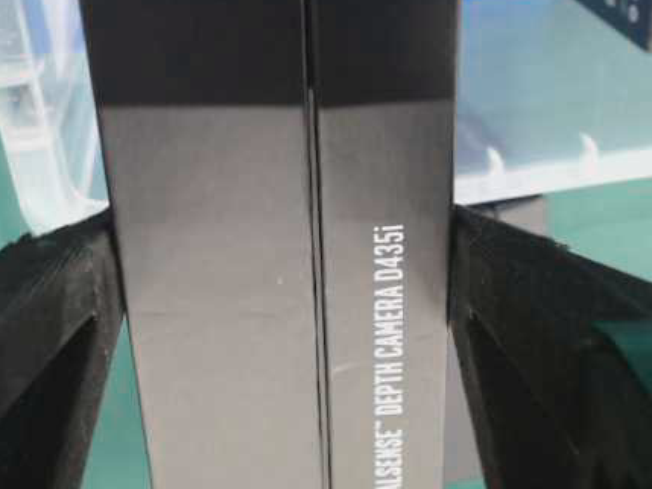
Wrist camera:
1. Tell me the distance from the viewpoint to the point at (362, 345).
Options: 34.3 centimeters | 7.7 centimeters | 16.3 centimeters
16.3 centimeters
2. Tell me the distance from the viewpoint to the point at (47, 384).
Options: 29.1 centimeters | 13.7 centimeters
13.7 centimeters
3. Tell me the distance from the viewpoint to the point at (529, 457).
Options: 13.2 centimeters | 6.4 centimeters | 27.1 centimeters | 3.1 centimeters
13.2 centimeters
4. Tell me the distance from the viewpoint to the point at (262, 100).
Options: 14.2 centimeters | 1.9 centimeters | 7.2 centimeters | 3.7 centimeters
14.2 centimeters
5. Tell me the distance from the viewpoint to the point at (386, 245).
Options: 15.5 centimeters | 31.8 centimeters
15.5 centimeters
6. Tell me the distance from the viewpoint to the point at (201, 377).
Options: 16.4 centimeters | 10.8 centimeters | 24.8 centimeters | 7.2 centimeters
16.4 centimeters
